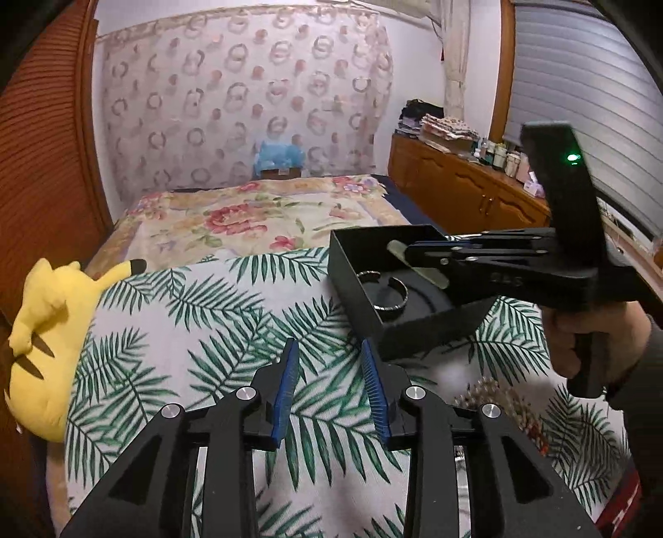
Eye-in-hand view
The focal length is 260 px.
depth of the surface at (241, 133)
5.2 feet.
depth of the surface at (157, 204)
3.3 feet.
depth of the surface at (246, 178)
6.0 feet.
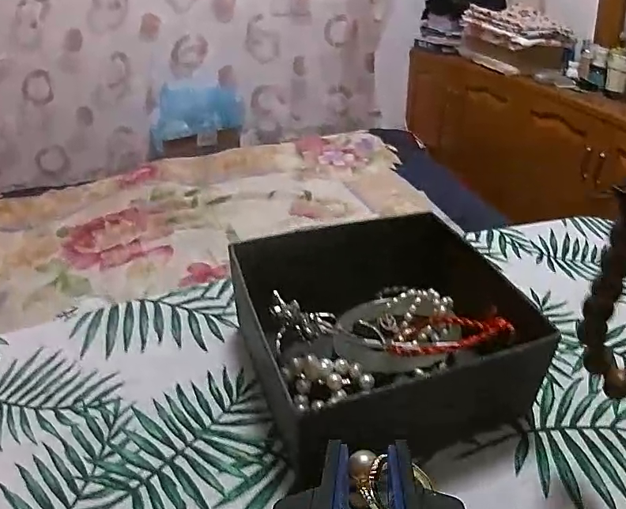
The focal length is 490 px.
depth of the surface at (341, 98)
6.9 feet.
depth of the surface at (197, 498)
0.6 feet.
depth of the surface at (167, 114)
6.3 feet.
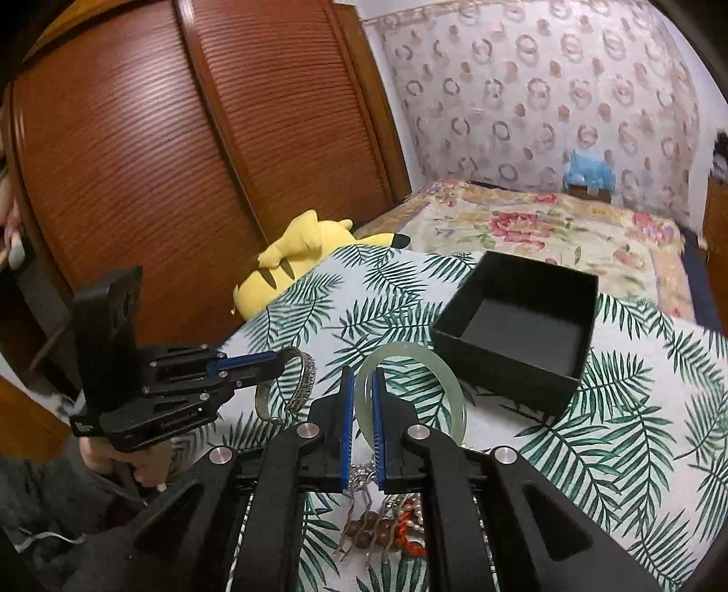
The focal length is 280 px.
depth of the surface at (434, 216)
3.8 feet.
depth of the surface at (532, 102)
4.0 feet.
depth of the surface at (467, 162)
6.1 feet.
